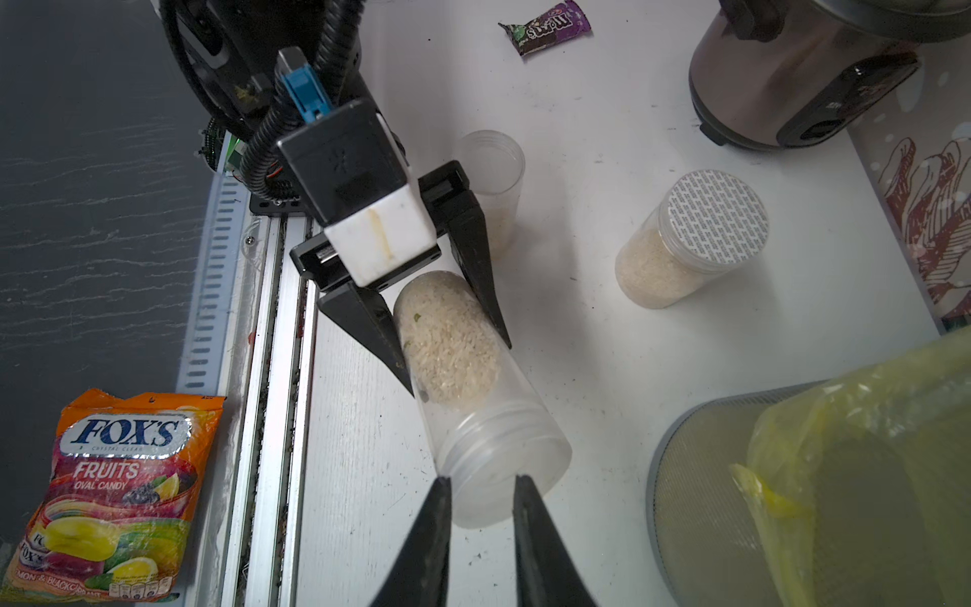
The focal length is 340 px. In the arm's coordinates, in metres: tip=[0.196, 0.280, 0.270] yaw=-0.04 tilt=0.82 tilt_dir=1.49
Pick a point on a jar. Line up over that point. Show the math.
Jar: pixel (703, 232)
Spot straight below the gripper: (470, 451)
Offset right in the picture ≈ 0.183 m
Offset up in the picture ≈ 0.160 m
Picture right, in the arm's axes = (cos(yaw), sin(yaw)) = (cos(-0.04), sin(-0.04)) = (0.999, -0.040)
Picture up, in the arm's axes = (-sin(yaw), cos(yaw)) = (0.040, 0.999)
Move = offset right * picture right + offset up * picture up = 0.183 * (0.999, -0.040) + 0.160 * (0.040, 0.999) = (0.189, 0.153) m
Goal = tip + move = (0.196, 0.280) + (0.189, 0.153) = (0.385, 0.433) m
Length of the move = sqrt(0.189^2 + 0.153^2) = 0.243 m
Lined up before the move (within 0.02 m)? 0.243 >= 0.02, so no
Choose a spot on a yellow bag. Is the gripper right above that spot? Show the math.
Yellow bag: pixel (885, 420)
Spot straight below the gripper: (470, 451)
Offset right in the picture ≈ 0.182 m
Offset up in the picture ≈ 0.022 m
Picture right, in the arm's axes = (cos(yaw), sin(yaw)) = (cos(-0.04), sin(-0.04)) = (0.999, -0.040)
Picture up, in the arm's axes = (-sin(yaw), cos(yaw)) = (0.040, 0.999)
Move = offset right * picture right + offset up * picture up = 0.182 * (0.999, -0.040) + 0.022 * (0.040, 0.999) = (0.183, 0.015) m
Goal = tip + move = (0.196, 0.280) + (0.183, 0.015) = (0.379, 0.295) m
Length of the move = sqrt(0.183^2 + 0.015^2) = 0.184 m
Lined up (within 0.02 m)? 0.184 >= 0.02, so no
